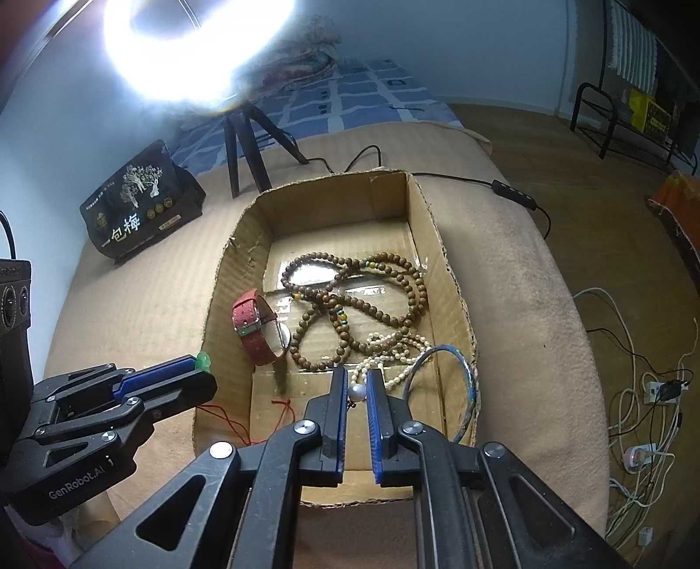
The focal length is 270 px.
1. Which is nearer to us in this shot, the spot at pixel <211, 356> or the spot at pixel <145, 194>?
the spot at pixel <211, 356>
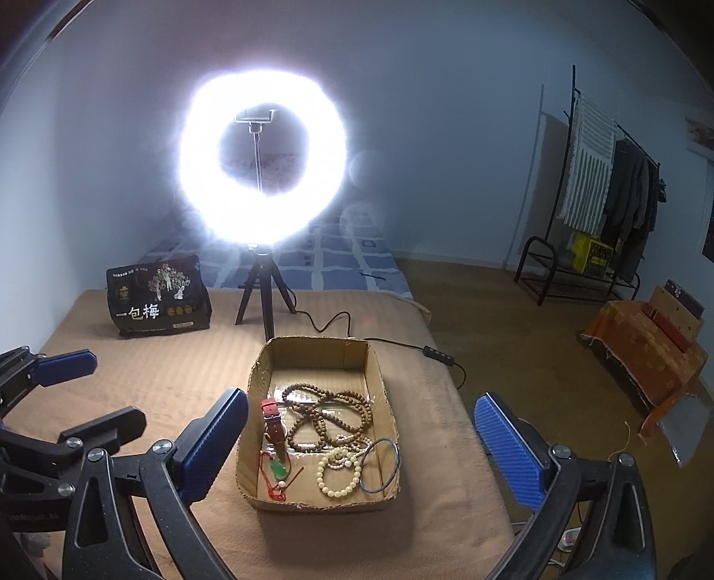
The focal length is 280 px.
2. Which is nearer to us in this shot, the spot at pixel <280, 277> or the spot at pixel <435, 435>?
the spot at pixel <435, 435>
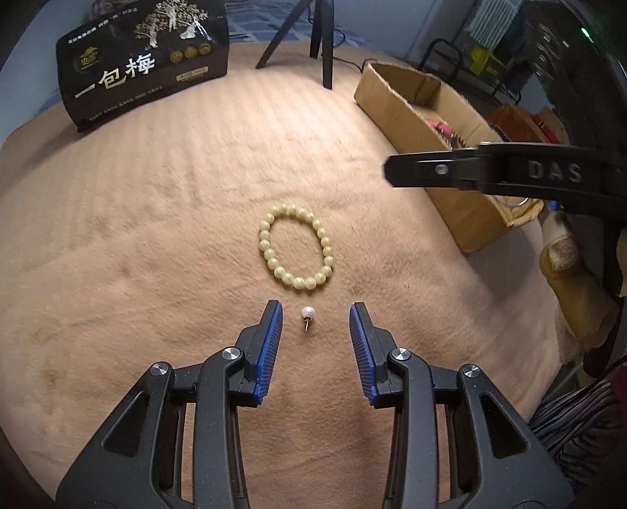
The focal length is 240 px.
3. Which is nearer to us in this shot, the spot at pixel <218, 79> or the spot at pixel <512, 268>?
the spot at pixel <512, 268>
